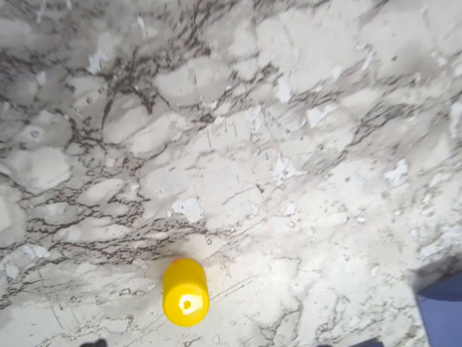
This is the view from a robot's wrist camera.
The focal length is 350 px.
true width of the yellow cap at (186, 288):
2 cm
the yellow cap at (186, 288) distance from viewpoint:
18 cm
